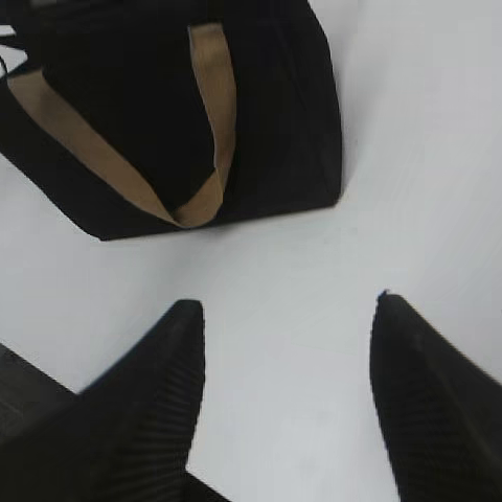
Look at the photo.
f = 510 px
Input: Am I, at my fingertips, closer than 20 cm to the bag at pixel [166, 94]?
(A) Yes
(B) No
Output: (B)
